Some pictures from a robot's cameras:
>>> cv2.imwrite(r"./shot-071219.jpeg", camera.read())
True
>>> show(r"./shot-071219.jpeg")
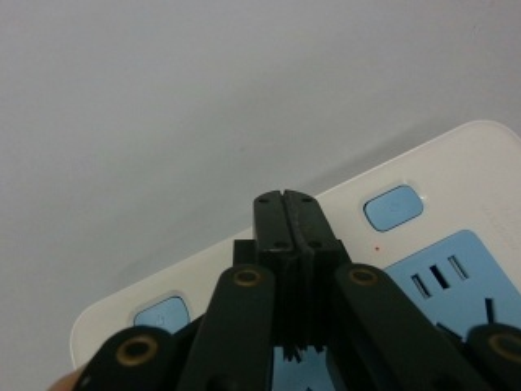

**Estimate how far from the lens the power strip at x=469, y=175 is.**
119 mm

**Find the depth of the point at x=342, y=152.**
160 mm

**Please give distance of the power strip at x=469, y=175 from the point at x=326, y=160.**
58 mm

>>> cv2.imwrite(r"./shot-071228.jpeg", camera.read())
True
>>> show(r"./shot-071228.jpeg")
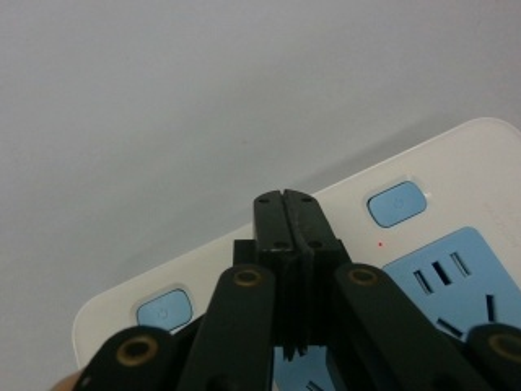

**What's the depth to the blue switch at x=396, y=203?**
118 mm

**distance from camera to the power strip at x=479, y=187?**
117 mm

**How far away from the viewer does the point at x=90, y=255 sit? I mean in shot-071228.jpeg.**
154 mm

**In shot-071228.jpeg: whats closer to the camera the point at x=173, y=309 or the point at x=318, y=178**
the point at x=173, y=309

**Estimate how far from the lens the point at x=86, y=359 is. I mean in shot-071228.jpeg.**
112 mm

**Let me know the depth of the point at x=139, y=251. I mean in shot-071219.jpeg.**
154 mm

